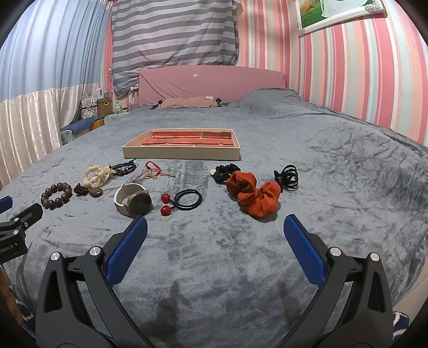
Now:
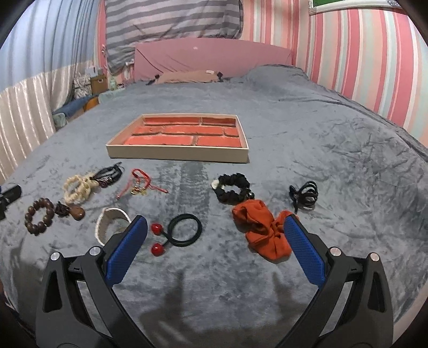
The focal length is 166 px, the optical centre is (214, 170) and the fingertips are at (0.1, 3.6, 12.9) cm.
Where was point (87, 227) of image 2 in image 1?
[105, 200]
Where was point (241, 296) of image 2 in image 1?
[235, 242]
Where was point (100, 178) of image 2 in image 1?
[118, 168]
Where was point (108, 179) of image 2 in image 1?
[125, 169]
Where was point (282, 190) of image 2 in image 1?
[268, 176]
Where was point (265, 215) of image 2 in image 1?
[249, 175]
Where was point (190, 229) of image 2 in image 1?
[192, 199]
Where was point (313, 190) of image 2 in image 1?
[293, 170]
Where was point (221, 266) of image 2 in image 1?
[217, 221]
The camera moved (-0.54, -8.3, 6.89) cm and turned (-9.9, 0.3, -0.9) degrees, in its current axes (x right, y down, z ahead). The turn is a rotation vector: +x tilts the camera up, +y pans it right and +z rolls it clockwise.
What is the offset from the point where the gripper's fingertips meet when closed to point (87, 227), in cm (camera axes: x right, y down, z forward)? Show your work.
Match in image 1: (105, 200)
Lens distortion: too large to triangulate
Depth by eye ≈ 19.6 cm
Right of the camera ≈ -20.3 cm
Down from the camera ≈ 9.2 cm
From the fingertips = (right, down, depth) - fingertips = (-20.3, 9.2, 19.6) - (0.1, 3.6, 12.9) = (-20.4, 5.6, 6.7) cm
Would closing now pinch that exact spot? no
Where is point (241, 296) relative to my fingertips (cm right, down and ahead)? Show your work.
Match in image 1: (235, 242)
Lens distortion: too large to triangulate
Depth by eye ≈ 14.4 cm
Right of the camera ≈ 3.1 cm
Down from the camera ≈ 14.1 cm
From the fingertips = (right, down, depth) - fingertips = (3.1, 14.1, 14.4) - (0.1, 3.6, 12.9) = (3.0, 10.5, 1.5) cm
Would closing now pinch that exact spot? no
